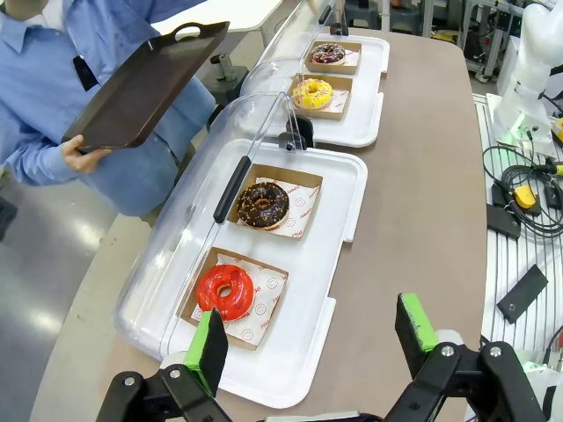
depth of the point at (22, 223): 1.8 m
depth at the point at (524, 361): 0.5 m
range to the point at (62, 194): 1.9 m
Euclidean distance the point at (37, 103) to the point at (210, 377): 0.7 m
